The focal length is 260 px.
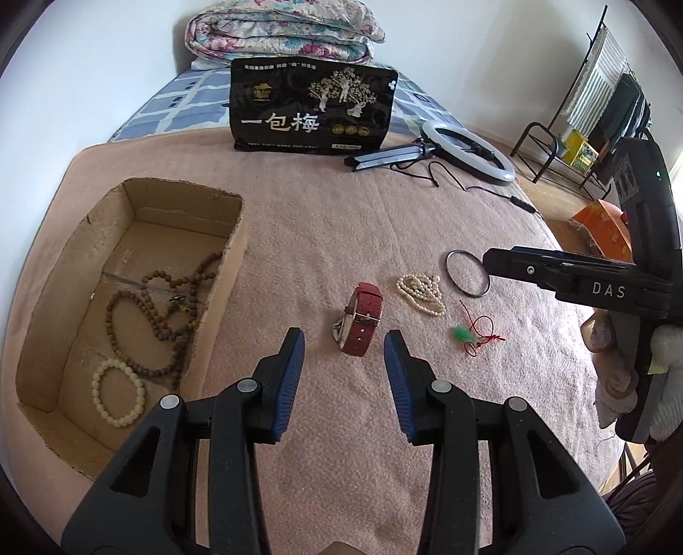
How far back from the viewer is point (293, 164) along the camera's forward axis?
14.10 inches

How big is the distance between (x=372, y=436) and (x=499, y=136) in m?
2.28

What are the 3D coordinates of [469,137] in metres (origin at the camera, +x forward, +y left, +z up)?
(0.593, -0.347, 0.359)

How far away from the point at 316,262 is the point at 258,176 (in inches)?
6.30

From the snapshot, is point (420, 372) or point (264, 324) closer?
point (420, 372)

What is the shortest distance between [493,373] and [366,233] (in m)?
0.22

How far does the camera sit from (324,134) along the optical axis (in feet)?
1.16

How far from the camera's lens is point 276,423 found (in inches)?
2.66

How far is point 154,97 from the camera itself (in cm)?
50.9

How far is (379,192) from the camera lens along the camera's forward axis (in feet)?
1.18

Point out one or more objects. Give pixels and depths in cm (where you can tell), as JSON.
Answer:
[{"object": "pale bead bracelet", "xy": [117, 392]}, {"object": "cardboard box", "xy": [230, 255], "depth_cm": 19.1}, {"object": "metal rack", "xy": [557, 99]}, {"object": "brown bead strand", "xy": [162, 308]}, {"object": "black snack bag", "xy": [311, 111], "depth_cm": 32.6}, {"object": "folded quilt", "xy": [286, 30]}]

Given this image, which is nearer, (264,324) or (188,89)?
(264,324)

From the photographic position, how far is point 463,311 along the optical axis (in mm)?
270

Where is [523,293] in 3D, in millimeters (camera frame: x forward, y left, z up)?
(307, -255, -34)

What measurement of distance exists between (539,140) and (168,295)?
7.376 ft

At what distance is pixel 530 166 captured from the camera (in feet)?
5.02

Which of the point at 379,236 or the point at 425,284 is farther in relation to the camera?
the point at 379,236

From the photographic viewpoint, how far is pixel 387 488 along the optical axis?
0.16 m
